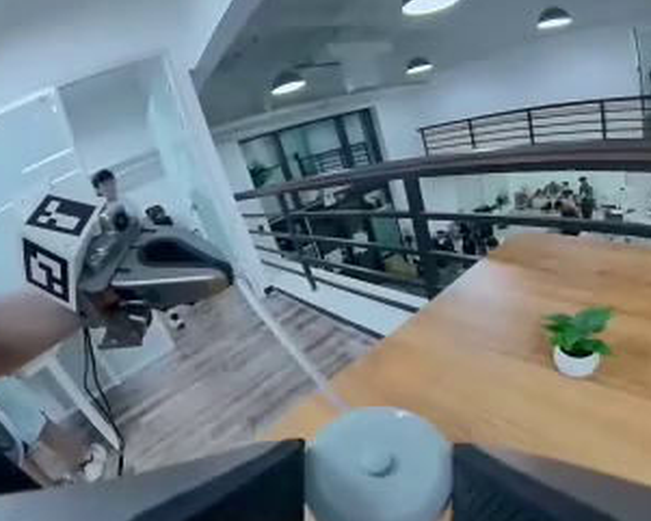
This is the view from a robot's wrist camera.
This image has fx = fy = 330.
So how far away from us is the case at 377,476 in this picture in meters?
0.09 m

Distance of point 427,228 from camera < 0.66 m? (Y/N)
N

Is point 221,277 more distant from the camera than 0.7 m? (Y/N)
N

